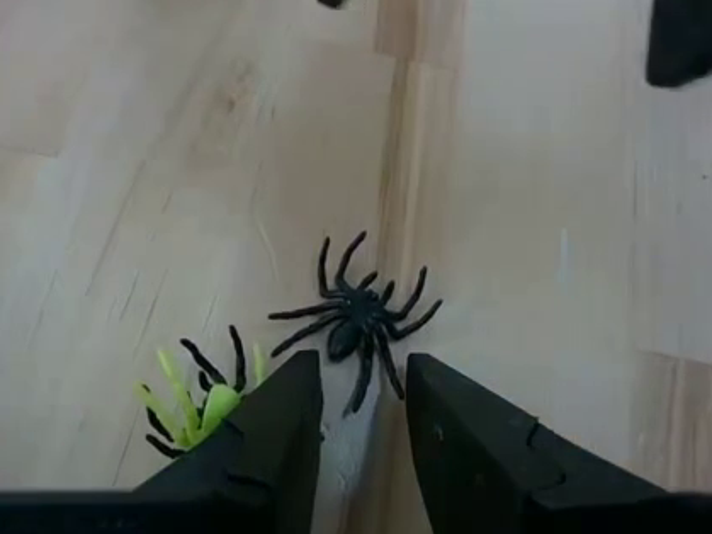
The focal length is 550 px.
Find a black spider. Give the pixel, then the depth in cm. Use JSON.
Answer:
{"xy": [356, 317], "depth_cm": 11.4}

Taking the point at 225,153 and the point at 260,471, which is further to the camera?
the point at 225,153

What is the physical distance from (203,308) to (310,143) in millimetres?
46

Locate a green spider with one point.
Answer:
(218, 403)

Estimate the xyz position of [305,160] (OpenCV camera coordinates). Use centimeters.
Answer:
(-1.2, -2.4, 12.6)

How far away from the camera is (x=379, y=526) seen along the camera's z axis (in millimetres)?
102

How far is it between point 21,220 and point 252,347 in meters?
0.056

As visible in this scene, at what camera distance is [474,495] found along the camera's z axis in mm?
74

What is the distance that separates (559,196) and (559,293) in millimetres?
24

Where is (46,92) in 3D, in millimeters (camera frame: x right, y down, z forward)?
(-71, -40, 122)

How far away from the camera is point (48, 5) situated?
131 millimetres

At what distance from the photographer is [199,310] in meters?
0.110

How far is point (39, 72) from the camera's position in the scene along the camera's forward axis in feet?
0.406

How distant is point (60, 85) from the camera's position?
0.405ft

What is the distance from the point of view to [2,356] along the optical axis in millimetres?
101

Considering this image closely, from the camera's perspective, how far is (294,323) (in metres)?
0.113

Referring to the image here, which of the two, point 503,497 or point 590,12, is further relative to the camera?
point 590,12

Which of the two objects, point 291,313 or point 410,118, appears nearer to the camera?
point 291,313
